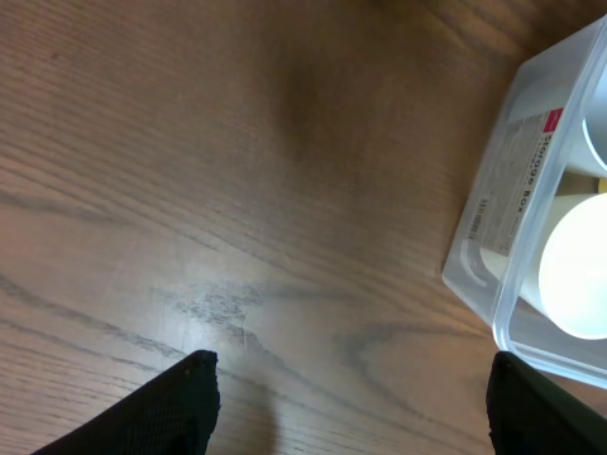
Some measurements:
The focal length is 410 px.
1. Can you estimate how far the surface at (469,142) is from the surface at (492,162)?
1.0 inches
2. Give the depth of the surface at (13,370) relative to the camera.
10.6 inches
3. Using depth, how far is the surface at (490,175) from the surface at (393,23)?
4.5 inches
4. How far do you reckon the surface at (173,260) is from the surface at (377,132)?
6.0 inches
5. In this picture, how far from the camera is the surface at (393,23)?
10.0 inches
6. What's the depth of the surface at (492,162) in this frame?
9.8 inches
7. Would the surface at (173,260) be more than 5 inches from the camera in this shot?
Yes
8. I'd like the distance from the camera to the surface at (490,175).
9.7 inches
